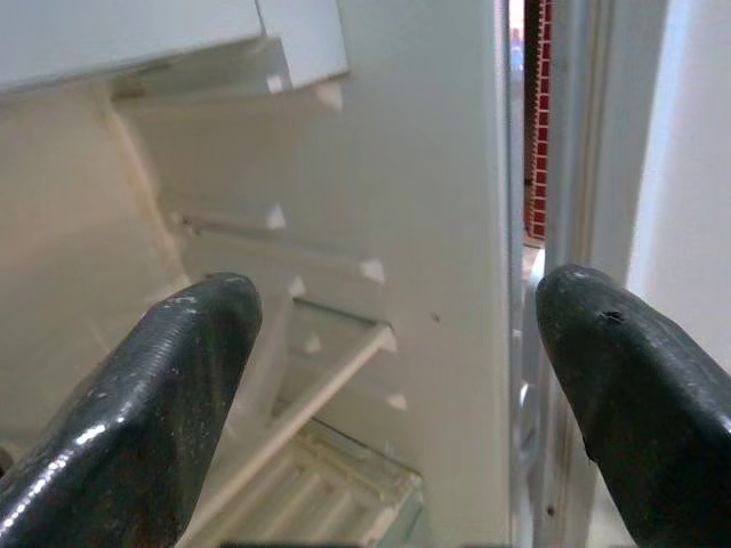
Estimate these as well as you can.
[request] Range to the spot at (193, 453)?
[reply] 2.8 inches, roughly.
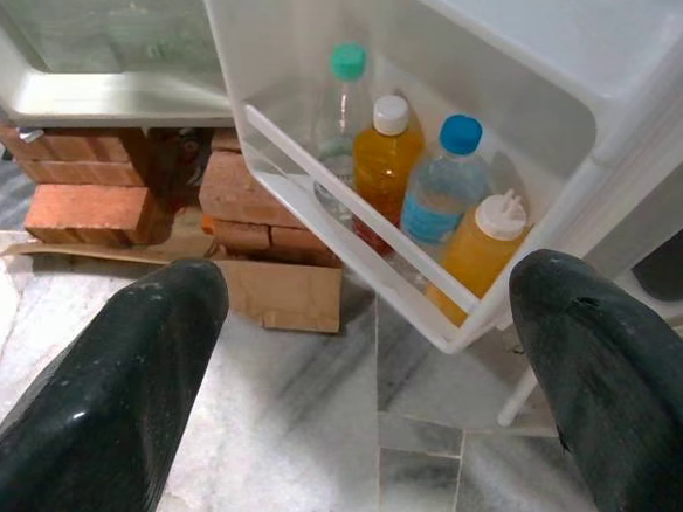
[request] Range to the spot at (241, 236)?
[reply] 30.6 inches, roughly.
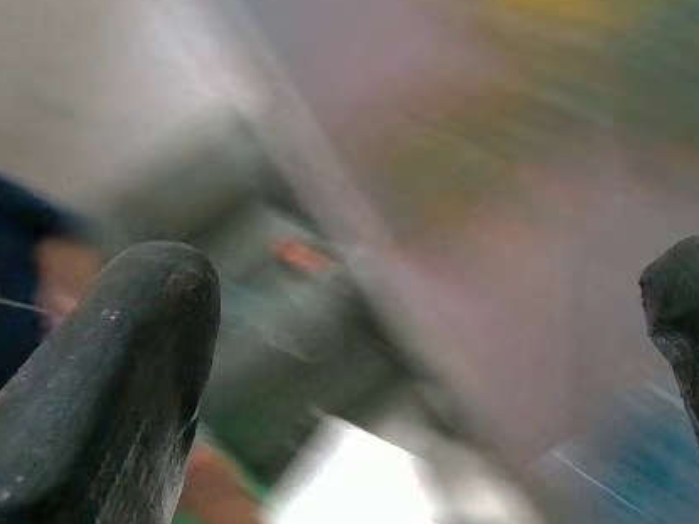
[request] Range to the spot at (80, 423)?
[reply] 2.5 inches, roughly.
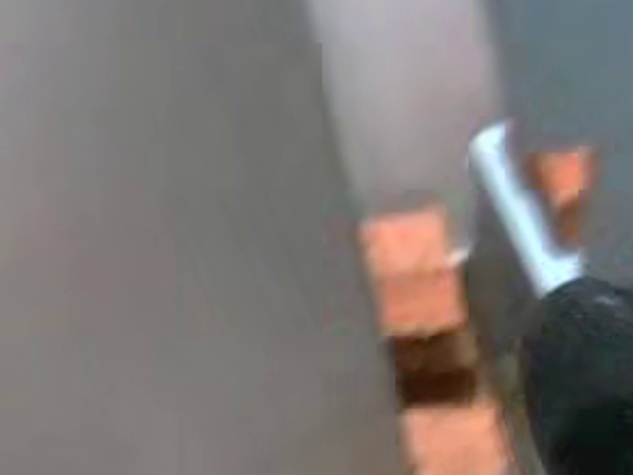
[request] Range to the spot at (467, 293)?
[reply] 44.6 inches, roughly.
